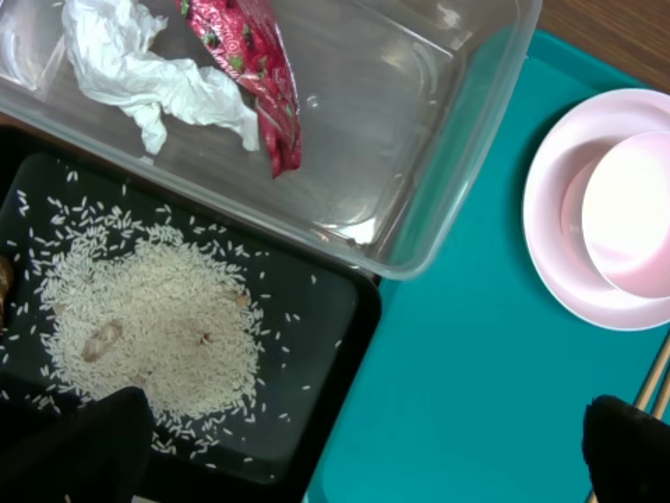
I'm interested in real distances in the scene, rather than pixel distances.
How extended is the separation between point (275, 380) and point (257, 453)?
0.184 feet

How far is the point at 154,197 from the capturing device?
32.3 cm

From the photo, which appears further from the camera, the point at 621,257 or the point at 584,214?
the point at 621,257

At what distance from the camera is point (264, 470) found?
0.340 metres

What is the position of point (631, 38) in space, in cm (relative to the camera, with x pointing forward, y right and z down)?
(35.0, 24.2, -17.4)

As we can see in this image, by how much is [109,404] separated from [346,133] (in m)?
0.276

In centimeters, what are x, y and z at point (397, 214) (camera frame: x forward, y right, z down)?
(33.4, 4.6, -2.7)

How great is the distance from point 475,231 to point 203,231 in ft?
0.660

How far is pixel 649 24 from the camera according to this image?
0.350m

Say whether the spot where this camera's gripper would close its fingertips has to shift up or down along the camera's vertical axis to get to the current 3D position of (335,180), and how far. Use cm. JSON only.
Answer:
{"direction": "up", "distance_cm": 8.5}

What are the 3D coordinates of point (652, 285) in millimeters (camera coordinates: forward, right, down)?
(327, 243, 26)

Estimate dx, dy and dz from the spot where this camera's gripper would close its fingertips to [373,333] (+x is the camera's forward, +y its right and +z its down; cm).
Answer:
(24.0, 2.2, 2.6)

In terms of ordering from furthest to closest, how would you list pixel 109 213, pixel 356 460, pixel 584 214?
1. pixel 356 460
2. pixel 109 213
3. pixel 584 214

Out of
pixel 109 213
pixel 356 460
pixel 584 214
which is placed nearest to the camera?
pixel 584 214

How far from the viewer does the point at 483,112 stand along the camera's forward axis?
243 millimetres

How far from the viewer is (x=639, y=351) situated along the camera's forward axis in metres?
0.359

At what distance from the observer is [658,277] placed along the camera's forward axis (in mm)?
332

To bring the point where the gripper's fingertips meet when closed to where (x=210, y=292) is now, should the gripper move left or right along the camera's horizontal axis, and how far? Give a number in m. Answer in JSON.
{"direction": "left", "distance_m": 0.094}

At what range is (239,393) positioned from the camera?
1.098ft

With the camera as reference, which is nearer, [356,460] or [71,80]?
[71,80]

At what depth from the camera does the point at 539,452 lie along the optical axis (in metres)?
0.356

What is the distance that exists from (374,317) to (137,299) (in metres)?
0.167

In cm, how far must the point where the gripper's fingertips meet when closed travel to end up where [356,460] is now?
28.0

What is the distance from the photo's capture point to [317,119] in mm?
330

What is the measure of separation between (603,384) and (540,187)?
0.570ft

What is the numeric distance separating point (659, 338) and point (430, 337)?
200 millimetres

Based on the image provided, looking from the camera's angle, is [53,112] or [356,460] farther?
[356,460]
